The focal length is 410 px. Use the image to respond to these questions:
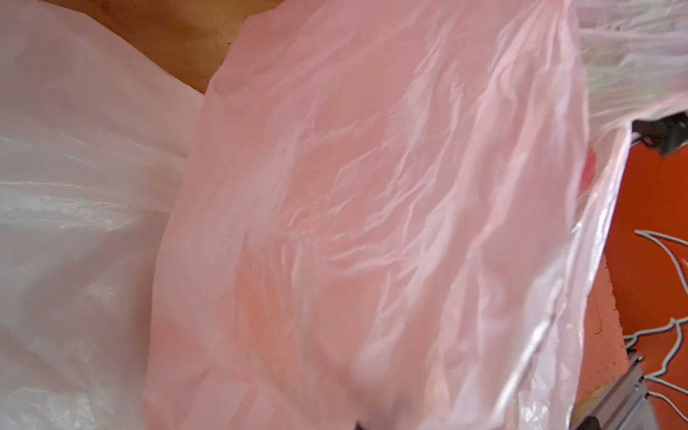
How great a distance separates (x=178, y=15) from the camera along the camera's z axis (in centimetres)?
38.3

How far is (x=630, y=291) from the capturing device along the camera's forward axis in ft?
2.43

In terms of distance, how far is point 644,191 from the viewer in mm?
692

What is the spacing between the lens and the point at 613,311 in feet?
2.00

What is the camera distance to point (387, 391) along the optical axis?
0.10 metres

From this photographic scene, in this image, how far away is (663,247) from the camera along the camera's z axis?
2.242 feet
